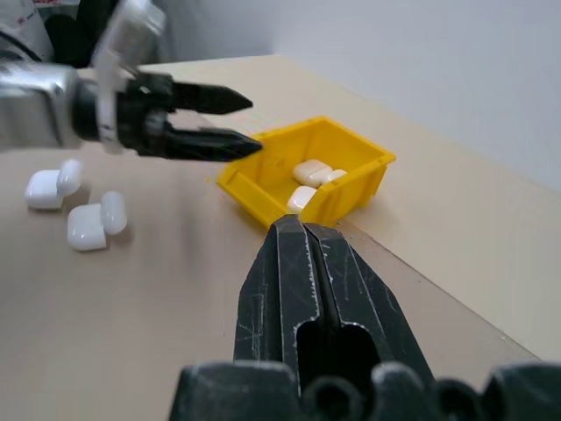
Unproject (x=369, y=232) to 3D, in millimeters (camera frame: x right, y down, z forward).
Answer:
(108, 26, 399)

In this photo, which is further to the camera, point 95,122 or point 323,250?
point 95,122

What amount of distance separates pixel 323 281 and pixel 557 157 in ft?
2.14

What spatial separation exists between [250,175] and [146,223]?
0.12 metres

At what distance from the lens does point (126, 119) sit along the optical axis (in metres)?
0.26

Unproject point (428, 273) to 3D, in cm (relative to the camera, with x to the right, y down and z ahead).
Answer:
(16.3, 6.7, 36.8)

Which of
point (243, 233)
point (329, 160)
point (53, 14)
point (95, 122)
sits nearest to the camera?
point (95, 122)

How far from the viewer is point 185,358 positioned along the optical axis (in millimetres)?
251

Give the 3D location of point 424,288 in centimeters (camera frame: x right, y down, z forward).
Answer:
(15.1, 7.9, 34.9)

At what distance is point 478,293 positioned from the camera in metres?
0.36

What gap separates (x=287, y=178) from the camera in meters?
0.45

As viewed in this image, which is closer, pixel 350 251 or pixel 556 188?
pixel 350 251

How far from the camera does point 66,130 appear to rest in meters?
0.27

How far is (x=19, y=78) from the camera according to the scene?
0.789ft

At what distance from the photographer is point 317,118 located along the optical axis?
0.44 metres

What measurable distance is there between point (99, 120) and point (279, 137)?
0.20 meters

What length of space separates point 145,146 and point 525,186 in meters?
0.60

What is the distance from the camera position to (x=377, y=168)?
0.39 meters

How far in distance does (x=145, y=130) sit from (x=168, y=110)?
5.0 cm

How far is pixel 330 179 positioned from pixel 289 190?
0.174 feet

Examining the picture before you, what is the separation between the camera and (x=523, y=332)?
32.7cm

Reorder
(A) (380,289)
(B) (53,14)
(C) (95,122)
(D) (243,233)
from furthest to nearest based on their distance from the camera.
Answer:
1. (B) (53,14)
2. (D) (243,233)
3. (C) (95,122)
4. (A) (380,289)
